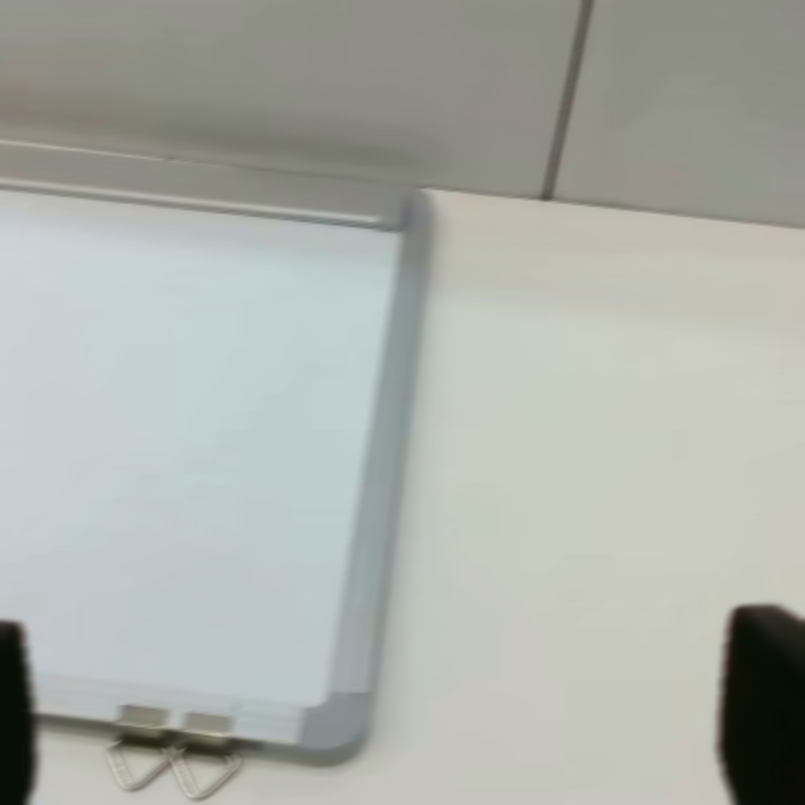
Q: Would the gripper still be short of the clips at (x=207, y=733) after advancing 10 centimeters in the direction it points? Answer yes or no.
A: yes
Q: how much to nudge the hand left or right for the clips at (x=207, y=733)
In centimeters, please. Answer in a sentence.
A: Laterally, the clips at (x=207, y=733) lie away from the gripper tips by 5.9 centimeters left.
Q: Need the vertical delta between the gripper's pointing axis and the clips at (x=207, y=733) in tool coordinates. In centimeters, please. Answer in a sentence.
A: Seen from the wrist camera, the clips at (x=207, y=733) sit off the gripper axis vertically, at 18.5 centimeters down.
